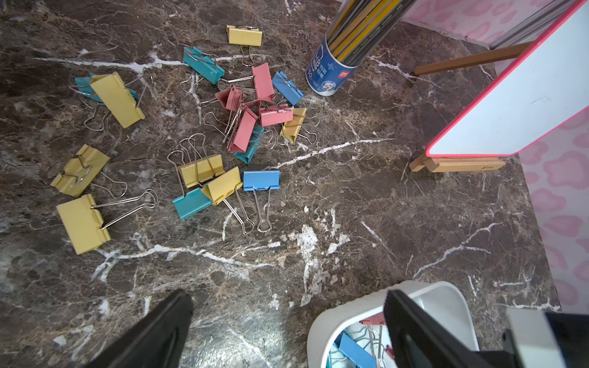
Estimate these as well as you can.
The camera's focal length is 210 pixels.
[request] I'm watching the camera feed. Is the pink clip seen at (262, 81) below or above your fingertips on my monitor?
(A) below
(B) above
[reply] (B)
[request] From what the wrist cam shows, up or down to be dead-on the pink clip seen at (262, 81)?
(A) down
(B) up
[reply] (B)
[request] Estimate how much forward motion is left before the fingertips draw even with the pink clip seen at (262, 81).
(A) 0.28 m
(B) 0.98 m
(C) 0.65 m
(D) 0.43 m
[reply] (A)
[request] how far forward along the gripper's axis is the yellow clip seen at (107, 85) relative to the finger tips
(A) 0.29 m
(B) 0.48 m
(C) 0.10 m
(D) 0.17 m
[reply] (D)
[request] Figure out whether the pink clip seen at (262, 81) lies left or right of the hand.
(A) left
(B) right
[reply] (A)
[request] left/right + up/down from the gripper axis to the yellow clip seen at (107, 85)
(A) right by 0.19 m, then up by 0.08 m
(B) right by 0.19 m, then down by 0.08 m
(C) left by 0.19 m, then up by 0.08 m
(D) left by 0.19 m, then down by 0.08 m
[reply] (C)
